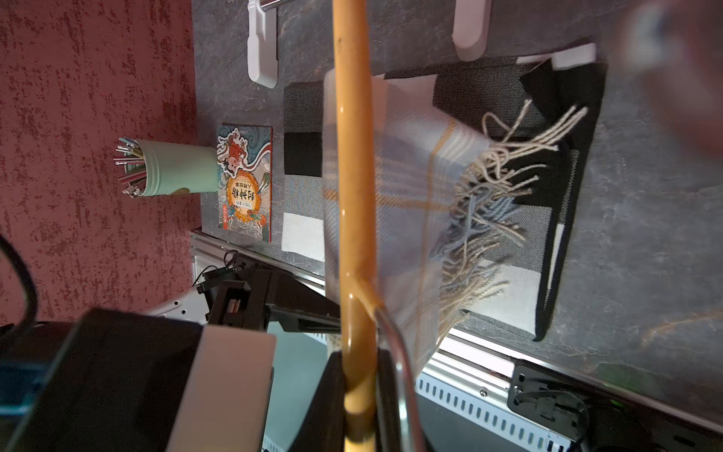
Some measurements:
Operator: Quick sanity check: pixel (621, 155) more than 20 centimetres out from the camera? Format: JSON
Robot: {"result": true}
Operator: So how far away from us is pixel (391, 350) in this picture, in cm? Format: JSON
Robot: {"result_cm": 6.7}
Operator: Pixel (190, 79) closer than pixel (510, 388)? Format: JSON
Robot: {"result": false}
Operator: Tell me: pixel (647, 334) or pixel (260, 20), which is nearer the camera? Format: JSON
Robot: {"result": "pixel (647, 334)"}
